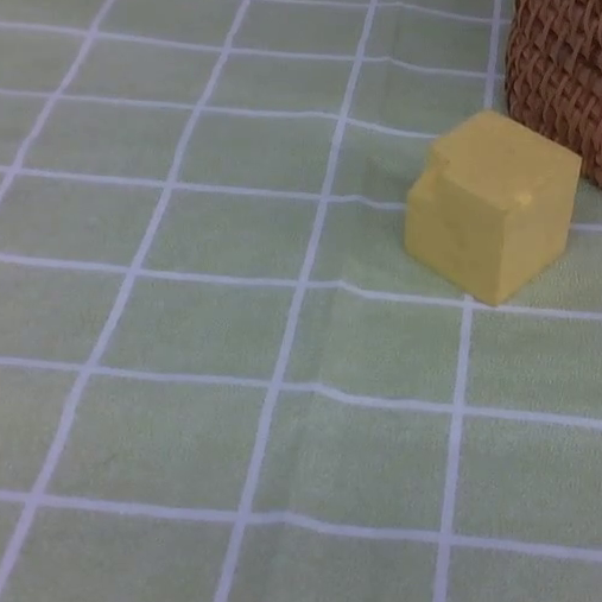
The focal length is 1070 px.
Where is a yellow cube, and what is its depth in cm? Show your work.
Position in the image: (493, 191)
Edge pixels: (453, 281), (532, 132)
Size in pixels = √((532 − 453)² + (281 − 132)²) = 169 px
Real size ≈ 4.7 cm
Depth = focal length × real size ÷ size in pixels = 1070 × 4.7 ÷ 169 = 29.8 cm
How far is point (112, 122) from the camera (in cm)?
35.4
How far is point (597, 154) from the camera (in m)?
0.331
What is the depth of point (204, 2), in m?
0.412
